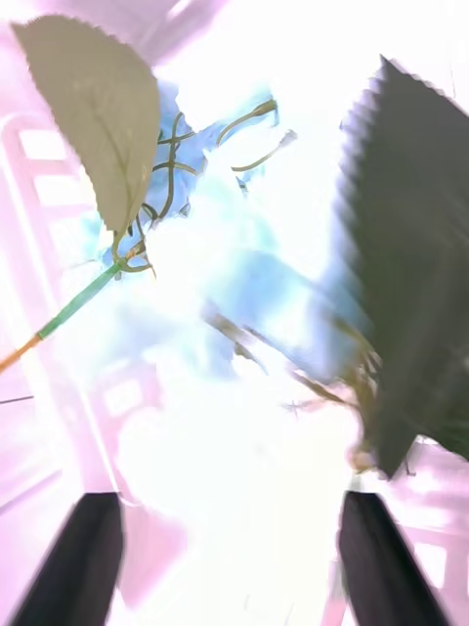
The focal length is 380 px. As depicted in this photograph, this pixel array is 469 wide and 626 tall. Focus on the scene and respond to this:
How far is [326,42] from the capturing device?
7.26 inches

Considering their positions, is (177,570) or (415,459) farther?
(177,570)

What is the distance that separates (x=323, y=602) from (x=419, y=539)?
6.1cm

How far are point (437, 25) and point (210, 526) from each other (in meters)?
0.300

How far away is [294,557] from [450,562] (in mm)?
82

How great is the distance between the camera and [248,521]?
25.5 centimetres

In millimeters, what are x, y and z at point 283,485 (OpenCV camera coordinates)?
(35, 116, 256)

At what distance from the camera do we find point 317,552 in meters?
0.220

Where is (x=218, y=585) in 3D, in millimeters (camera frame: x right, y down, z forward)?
(-8, 157, 218)

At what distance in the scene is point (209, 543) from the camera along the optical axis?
0.247 metres

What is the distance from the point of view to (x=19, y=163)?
0.203 metres

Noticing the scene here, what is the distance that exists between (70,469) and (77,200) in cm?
15.5

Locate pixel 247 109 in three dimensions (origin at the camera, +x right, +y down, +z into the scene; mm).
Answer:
(9, -115, 215)

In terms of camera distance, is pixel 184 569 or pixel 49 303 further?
pixel 184 569

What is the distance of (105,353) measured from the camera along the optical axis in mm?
229

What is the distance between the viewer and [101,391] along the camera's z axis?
22.3cm

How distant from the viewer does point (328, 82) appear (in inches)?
7.42

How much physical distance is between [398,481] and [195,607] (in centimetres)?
13.2

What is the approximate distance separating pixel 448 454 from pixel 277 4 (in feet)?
0.808

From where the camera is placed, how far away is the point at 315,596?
0.196 meters
